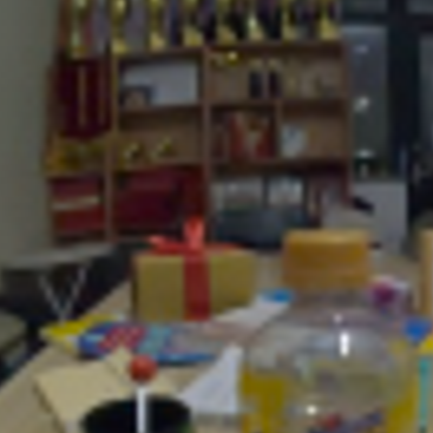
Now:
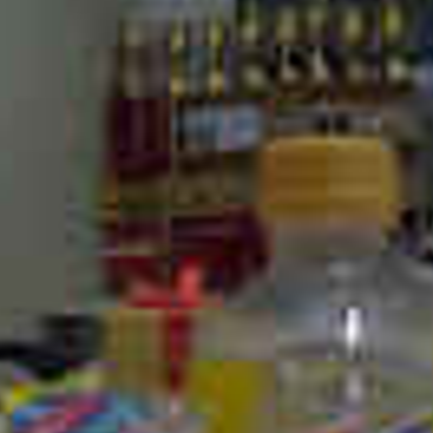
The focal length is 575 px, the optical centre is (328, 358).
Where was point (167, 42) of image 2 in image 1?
[109, 4]
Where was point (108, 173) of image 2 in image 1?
[53, 131]
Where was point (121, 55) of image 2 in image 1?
[64, 17]
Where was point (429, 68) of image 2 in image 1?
[357, 28]
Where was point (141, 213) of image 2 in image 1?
[84, 167]
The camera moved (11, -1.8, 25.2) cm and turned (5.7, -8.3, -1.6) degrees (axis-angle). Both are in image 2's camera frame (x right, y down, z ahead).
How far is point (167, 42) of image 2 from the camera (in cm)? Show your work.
In image 1: (109, 4)
Lens distortion: too large to triangulate
Estimated depth ≈ 300.2 cm
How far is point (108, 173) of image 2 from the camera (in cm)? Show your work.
In image 1: (53, 131)
Lens distortion: too large to triangulate
Estimated depth ≈ 308.4 cm
